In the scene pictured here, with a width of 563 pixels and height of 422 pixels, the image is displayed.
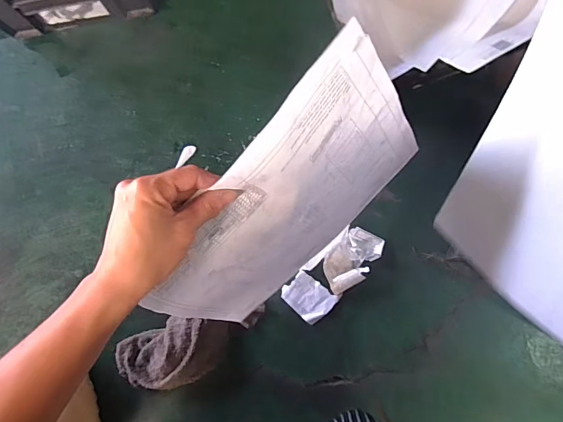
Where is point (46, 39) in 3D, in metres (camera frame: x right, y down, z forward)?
(-0.394, -0.288, 0.695)

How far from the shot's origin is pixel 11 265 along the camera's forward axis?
638 millimetres

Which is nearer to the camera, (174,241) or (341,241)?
(174,241)

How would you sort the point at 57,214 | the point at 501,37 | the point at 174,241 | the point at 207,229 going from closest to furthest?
the point at 174,241
the point at 207,229
the point at 501,37
the point at 57,214

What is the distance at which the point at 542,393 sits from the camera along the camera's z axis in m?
0.595

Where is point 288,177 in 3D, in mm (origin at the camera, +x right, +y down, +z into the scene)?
(6, -28, 346)

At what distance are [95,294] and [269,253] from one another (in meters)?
0.172

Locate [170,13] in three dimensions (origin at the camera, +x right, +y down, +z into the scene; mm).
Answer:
(-180, -319, 670)

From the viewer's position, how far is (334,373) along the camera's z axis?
59.4cm

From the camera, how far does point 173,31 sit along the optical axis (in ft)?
2.192

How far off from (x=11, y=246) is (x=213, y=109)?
1.239 ft

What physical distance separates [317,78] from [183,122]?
0.384m

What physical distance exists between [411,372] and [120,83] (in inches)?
24.63

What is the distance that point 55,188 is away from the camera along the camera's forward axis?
2.127 feet

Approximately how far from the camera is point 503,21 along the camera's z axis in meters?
0.506

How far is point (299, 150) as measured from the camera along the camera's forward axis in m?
0.336

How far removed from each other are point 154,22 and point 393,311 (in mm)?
585

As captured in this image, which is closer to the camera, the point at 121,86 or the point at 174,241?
the point at 174,241

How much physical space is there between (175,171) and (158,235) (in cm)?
5.1

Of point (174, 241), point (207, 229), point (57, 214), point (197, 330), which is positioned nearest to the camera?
point (174, 241)

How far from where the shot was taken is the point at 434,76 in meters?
0.594

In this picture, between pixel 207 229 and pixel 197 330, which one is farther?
pixel 197 330

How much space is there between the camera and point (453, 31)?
531mm
